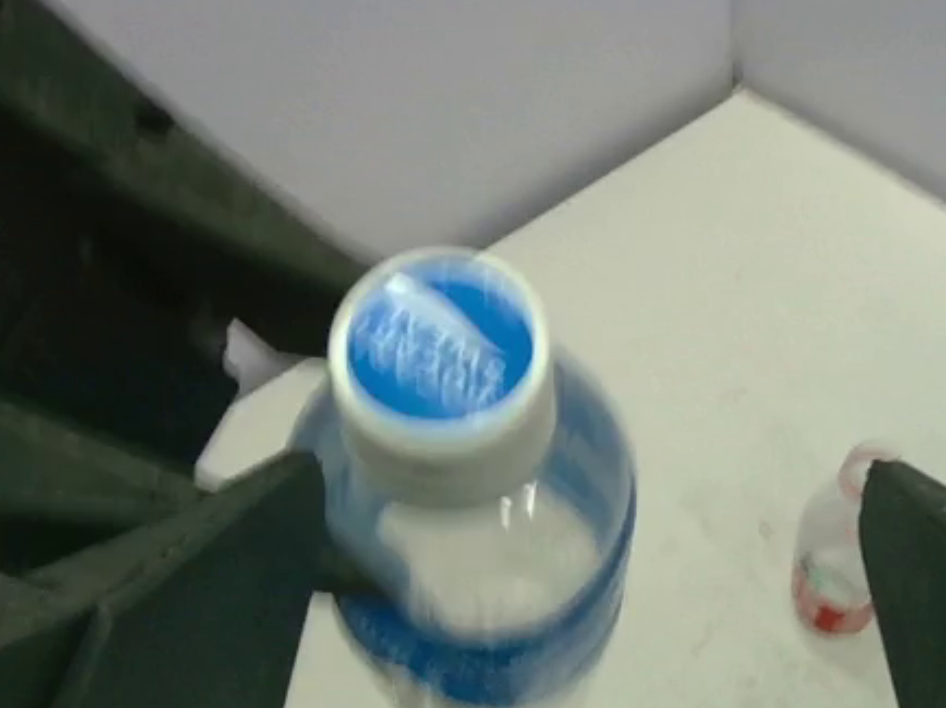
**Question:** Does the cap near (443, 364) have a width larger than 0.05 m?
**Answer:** no

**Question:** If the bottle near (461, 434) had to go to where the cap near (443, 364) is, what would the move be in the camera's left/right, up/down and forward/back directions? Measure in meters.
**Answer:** 0.003 left, then 0.009 up, then 0.003 forward

